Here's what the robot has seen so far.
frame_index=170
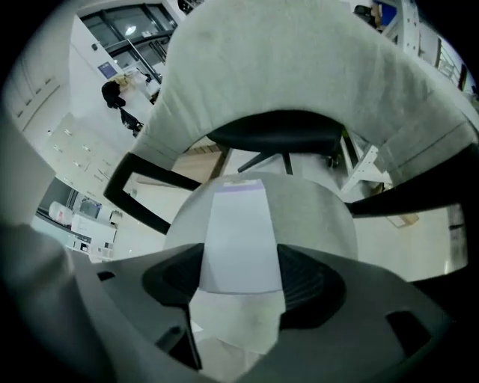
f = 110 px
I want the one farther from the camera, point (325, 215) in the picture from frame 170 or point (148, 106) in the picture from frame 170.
I'd go with point (148, 106) in the picture from frame 170.

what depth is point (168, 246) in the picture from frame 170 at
I'd say 10.4 inches.

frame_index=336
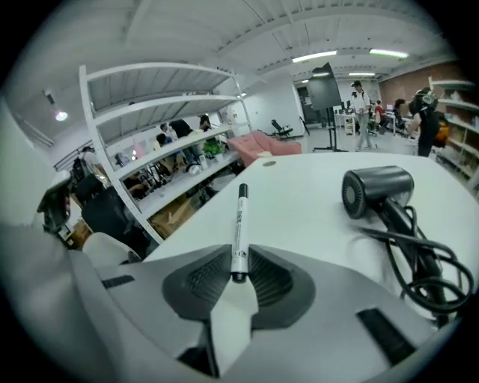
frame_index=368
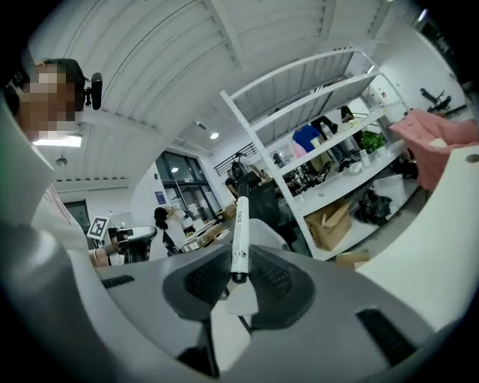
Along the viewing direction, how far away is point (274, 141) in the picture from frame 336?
It's about 57.2 inches away.

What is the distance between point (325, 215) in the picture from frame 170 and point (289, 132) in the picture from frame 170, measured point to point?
It comes to 10.8 inches.

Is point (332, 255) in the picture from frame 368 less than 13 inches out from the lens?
No

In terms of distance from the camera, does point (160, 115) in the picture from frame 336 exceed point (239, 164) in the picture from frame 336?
No

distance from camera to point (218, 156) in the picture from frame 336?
Depth: 54.6 inches.

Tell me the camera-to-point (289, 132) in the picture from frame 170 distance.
It's 12.7 inches away.

